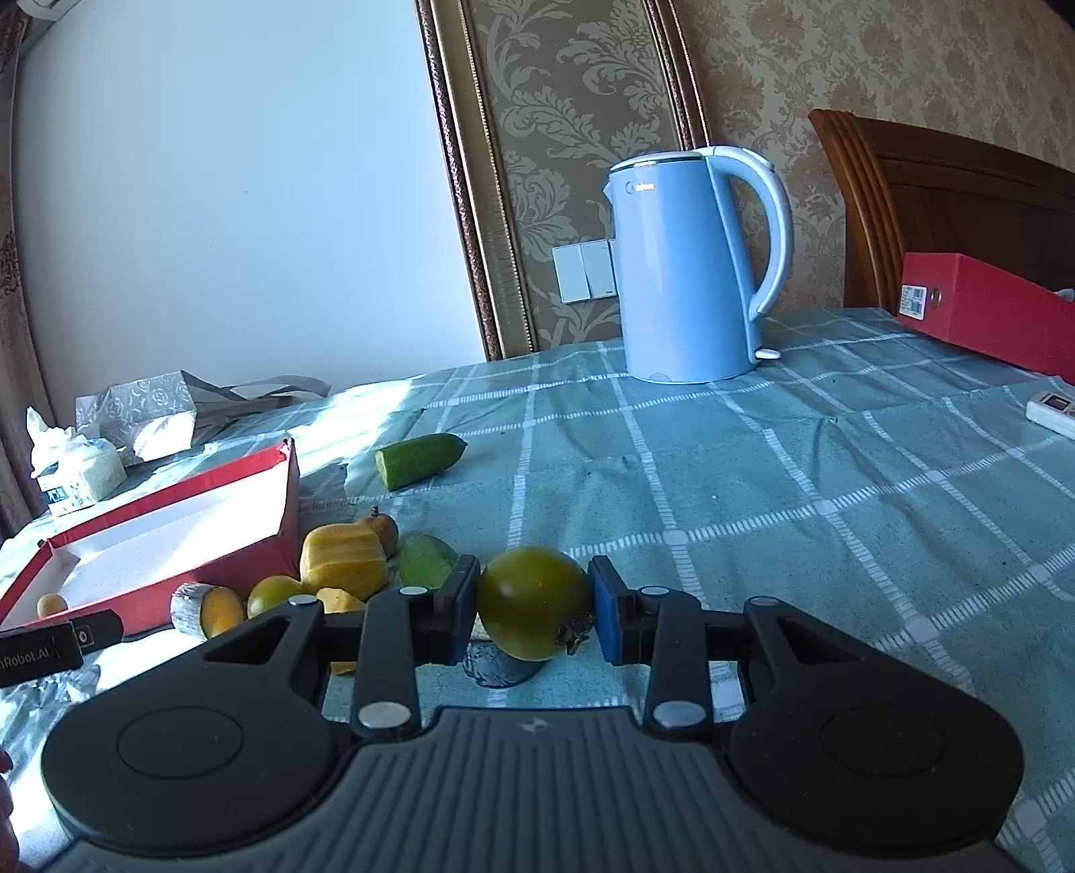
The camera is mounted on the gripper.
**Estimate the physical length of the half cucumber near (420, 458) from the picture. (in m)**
I'd say 0.07 m.

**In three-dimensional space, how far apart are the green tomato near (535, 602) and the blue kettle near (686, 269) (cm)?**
Somewhere around 42 cm.

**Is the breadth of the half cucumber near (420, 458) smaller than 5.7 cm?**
yes

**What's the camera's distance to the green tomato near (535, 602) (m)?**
Somewhere near 0.12 m.

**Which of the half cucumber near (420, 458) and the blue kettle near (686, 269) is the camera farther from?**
Looks like the blue kettle.

